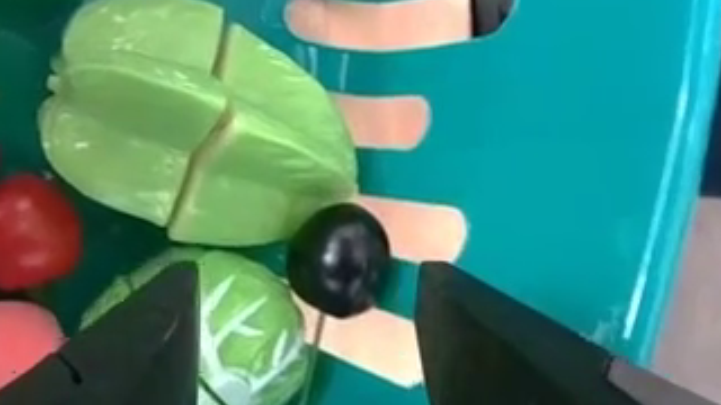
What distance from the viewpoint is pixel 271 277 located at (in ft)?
0.554

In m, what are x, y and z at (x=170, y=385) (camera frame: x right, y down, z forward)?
(-0.021, 0.020, 0.079)

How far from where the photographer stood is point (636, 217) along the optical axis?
12.9 cm

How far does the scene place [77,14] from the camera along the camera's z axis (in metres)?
0.148

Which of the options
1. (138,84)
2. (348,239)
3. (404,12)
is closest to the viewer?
(138,84)

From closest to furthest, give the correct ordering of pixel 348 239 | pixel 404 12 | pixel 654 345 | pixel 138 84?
1. pixel 654 345
2. pixel 138 84
3. pixel 348 239
4. pixel 404 12

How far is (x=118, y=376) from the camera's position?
0.219ft

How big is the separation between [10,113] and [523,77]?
0.376 ft

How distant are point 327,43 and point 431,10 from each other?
33 millimetres

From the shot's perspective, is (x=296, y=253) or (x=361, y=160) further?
(x=361, y=160)

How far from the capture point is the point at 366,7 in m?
0.203

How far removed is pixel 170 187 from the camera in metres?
0.153

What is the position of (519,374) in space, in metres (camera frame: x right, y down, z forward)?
(0.016, 0.018, 0.078)

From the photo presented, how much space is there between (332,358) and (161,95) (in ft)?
0.247

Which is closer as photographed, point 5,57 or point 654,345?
point 654,345

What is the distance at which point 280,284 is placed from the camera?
17.1 centimetres

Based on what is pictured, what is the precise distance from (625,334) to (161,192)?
9.2 centimetres

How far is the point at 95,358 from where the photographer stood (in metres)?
0.070

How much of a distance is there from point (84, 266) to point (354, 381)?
0.069 m

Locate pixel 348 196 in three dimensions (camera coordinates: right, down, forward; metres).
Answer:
(-0.004, -0.001, 0.182)

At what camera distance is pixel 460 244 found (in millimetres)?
163

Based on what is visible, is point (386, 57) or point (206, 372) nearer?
point (206, 372)

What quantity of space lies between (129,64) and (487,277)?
0.086 meters
